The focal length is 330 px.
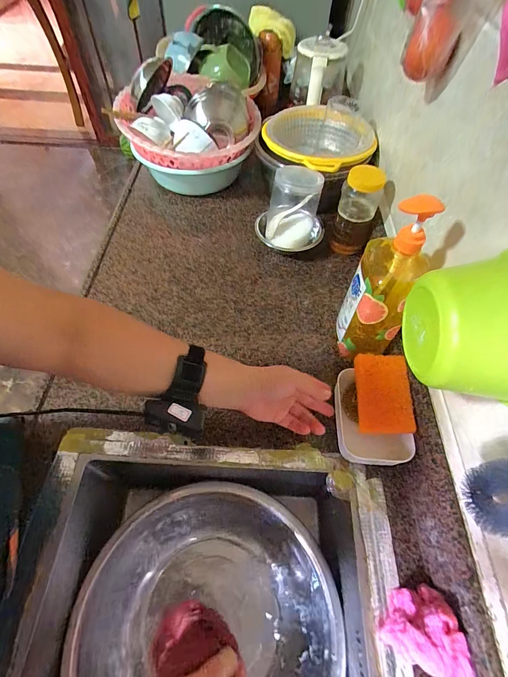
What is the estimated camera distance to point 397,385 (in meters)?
0.509

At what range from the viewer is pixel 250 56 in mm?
1147

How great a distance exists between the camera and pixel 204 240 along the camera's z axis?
2.564ft

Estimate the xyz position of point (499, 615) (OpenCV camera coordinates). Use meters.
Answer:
(0.254, 0.288, 0.345)

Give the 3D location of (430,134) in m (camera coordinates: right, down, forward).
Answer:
(0.301, -0.349, 0.569)

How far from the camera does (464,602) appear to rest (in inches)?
14.56

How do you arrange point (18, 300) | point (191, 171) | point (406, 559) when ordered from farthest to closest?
1. point (191, 171)
2. point (406, 559)
3. point (18, 300)

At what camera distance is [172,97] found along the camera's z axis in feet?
2.523

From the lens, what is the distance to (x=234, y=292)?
2.295 ft

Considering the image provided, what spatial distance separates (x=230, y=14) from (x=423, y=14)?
83.8 centimetres

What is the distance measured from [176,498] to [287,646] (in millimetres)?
291

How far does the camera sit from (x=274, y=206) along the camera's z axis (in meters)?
0.766

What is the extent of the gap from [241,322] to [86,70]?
219.0cm

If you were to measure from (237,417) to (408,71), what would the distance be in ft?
2.037

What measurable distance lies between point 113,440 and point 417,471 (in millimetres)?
459

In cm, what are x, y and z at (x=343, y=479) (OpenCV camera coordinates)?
(13.6, 21.4, 50.6)

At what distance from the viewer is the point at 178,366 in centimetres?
40.2

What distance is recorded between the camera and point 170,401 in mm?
393

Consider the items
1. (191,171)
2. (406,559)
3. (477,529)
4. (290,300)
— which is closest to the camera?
(477,529)

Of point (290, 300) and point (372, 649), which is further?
point (290, 300)

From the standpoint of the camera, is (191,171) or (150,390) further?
(191,171)

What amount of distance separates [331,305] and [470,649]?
1.724 feet

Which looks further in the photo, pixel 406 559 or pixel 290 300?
pixel 290 300
